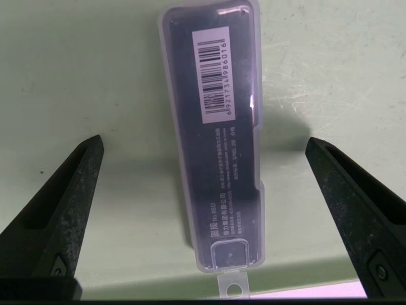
What distance is pixel (54, 183) from the camera at (meters)? Just the number.
=> 0.086
camera to pixel (4, 18) distance pls
(Unit: meters) Just the number.
=> 0.098
How far off is pixel (174, 100) from whoever took this picture (meters)? Just the number.
=> 0.105
For pixel (90, 133) and pixel (51, 181), which is farther from the camera?
=> pixel (90, 133)
How far apart, point to point, are pixel (4, 18) and pixel (51, 181) (meters)? Just the number.
=> 0.067
What's the range from the camera to pixel (376, 130) (meters)? Just the number.
=> 0.134
What is the depth value of pixel (123, 228) (meters)? Just the number.
=> 0.142
